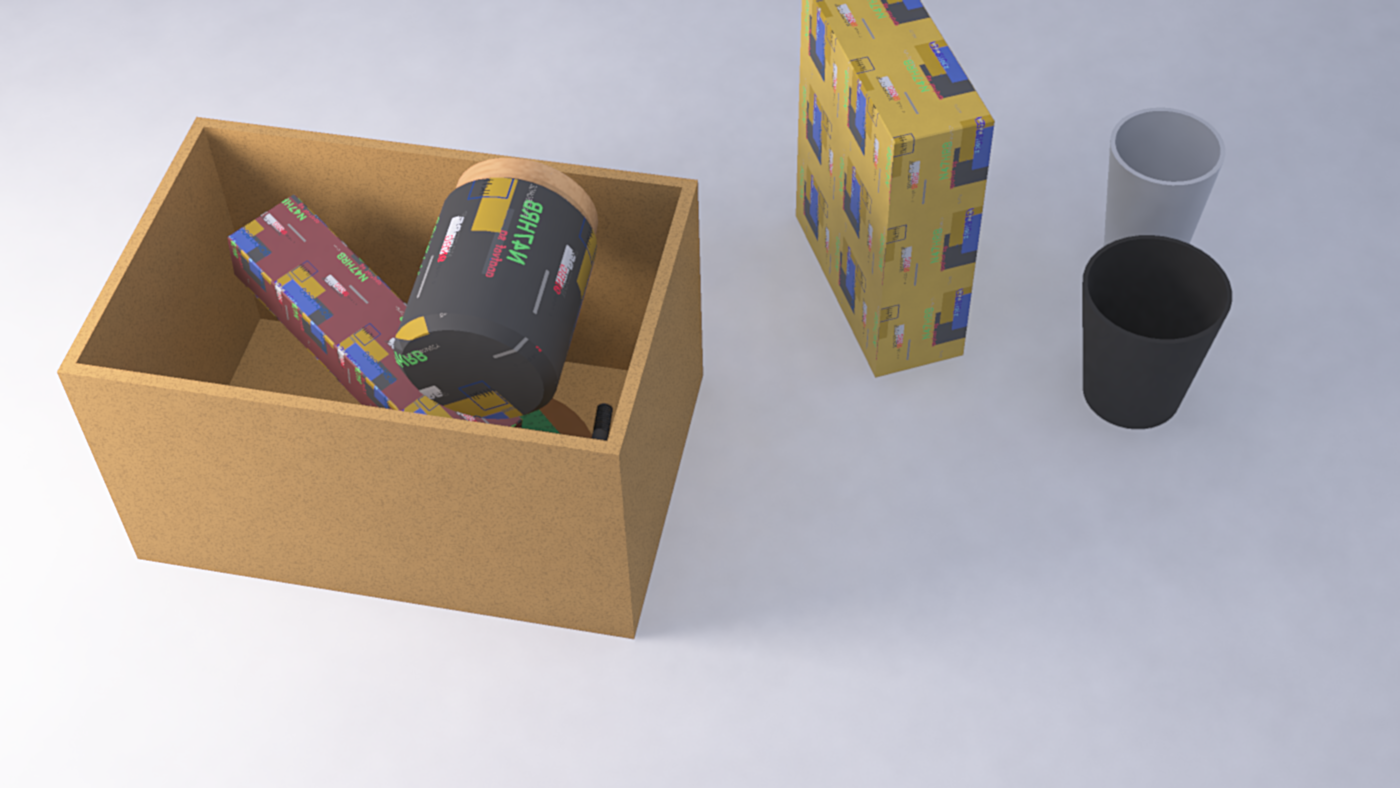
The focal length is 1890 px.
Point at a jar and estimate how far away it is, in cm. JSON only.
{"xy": [499, 290], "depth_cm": 96.9}
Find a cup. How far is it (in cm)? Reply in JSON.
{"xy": [1163, 158], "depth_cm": 121.1}
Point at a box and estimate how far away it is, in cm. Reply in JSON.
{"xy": [891, 176], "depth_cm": 105.4}
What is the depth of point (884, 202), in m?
1.078
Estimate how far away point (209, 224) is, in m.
1.126
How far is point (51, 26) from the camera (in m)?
1.427
